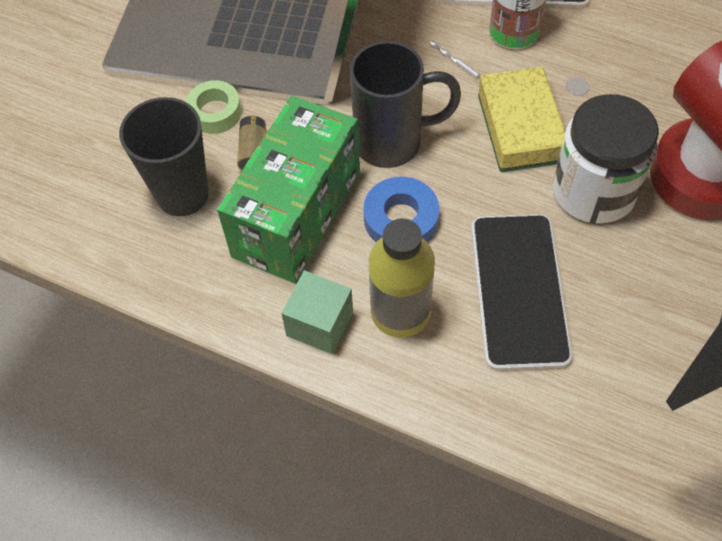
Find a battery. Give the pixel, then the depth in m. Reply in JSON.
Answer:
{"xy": [249, 138], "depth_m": 0.898}

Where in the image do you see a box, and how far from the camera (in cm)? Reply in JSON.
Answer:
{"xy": [291, 188], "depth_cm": 80.0}

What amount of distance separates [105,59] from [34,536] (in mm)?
923

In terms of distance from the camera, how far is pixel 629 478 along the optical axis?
2.470ft

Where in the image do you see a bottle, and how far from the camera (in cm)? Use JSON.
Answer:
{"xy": [401, 279], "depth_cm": 73.7}

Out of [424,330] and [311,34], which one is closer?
[424,330]

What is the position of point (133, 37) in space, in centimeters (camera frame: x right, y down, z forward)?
(-23.8, -24.4, 98.4)

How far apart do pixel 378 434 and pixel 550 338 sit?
2.825ft

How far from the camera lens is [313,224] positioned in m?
0.830

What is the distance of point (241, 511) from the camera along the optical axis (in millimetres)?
1567

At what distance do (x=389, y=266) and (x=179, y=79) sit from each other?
14.17 inches

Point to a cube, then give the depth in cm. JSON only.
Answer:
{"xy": [318, 312], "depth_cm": 78.3}

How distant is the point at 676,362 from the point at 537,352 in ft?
0.389

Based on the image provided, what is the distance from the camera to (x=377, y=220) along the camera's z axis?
85.6cm

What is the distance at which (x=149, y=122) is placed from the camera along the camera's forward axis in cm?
84.2

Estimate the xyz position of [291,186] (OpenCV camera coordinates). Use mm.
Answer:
(-60, -72, 802)

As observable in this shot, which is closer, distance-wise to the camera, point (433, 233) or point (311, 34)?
point (433, 233)

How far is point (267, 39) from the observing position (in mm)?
978

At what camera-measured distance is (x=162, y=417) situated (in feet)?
5.420

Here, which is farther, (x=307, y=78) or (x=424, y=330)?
(x=307, y=78)

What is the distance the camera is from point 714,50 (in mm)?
777
